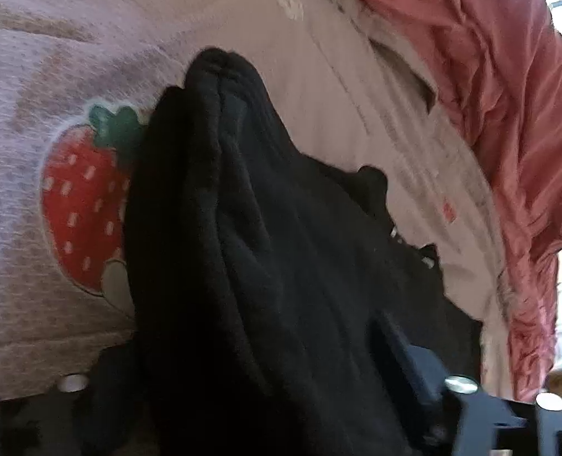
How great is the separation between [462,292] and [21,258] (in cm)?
47.8

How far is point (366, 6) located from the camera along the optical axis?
1.143 feet

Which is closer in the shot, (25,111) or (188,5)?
(25,111)

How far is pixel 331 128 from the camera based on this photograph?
0.767ft

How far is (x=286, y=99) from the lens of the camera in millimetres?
200

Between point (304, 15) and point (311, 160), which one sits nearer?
point (311, 160)

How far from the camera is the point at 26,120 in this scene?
8.8 cm

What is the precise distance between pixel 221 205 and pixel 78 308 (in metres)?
0.056

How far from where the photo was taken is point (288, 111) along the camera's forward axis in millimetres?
200

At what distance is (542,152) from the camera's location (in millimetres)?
560

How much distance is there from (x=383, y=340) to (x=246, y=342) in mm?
40

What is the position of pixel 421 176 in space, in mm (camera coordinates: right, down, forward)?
(155, -56, 350)

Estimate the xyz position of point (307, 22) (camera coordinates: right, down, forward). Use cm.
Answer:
(2.4, -17.6, 25.3)

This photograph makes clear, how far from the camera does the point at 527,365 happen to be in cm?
81.7

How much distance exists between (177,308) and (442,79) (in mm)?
571

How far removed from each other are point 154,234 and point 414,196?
11.54 inches

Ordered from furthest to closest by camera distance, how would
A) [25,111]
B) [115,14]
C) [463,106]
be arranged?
[463,106], [115,14], [25,111]

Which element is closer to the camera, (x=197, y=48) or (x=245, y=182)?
(x=245, y=182)

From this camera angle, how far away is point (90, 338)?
0.091m

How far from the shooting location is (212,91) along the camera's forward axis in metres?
0.115

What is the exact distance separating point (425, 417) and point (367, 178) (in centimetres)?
17.9

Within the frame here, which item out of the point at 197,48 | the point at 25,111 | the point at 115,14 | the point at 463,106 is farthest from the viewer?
the point at 463,106

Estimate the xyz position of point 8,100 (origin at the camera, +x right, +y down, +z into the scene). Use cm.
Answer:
(-9.2, -4.4, 8.2)
